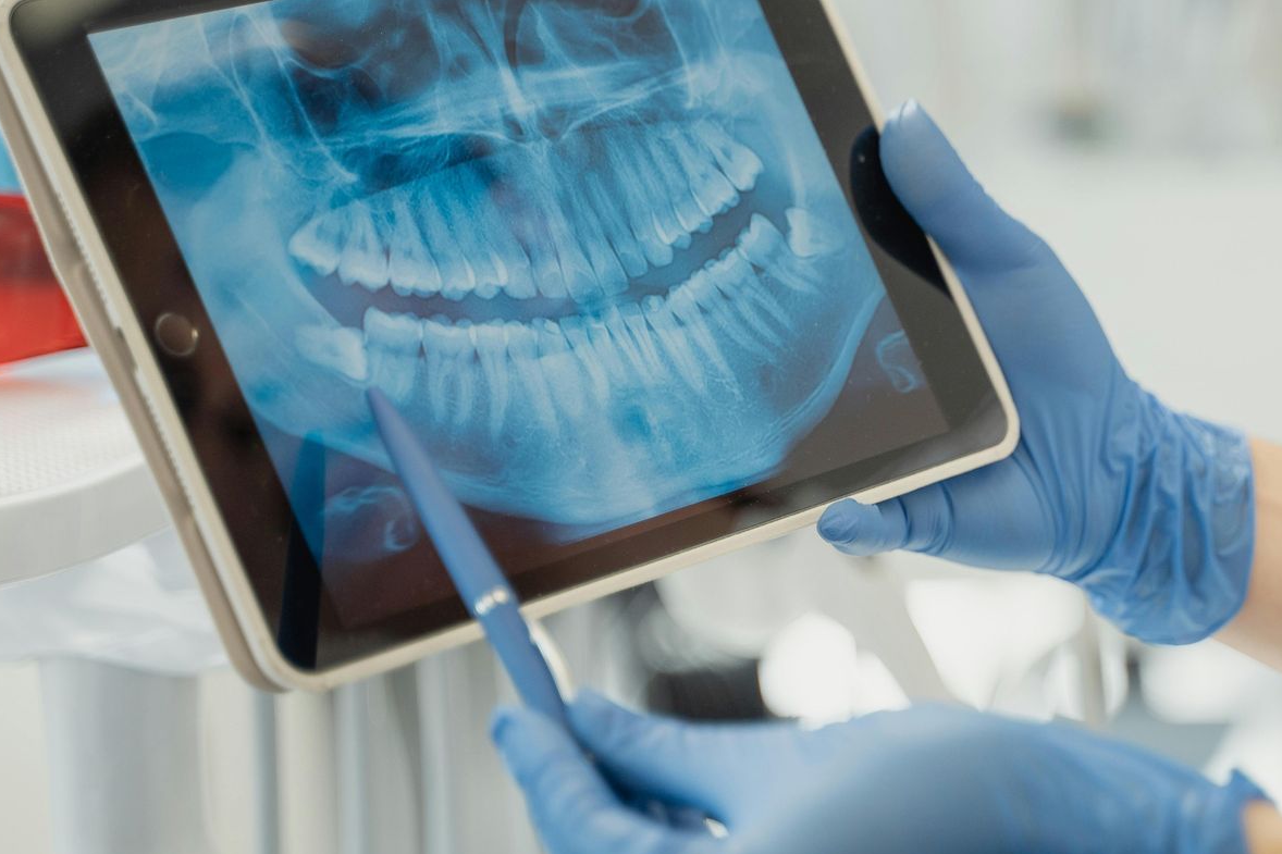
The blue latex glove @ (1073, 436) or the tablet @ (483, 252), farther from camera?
the blue latex glove
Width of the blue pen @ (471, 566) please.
0.9 cm
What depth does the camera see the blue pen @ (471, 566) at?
45.3 cm
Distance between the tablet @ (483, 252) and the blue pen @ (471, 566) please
8.1 cm
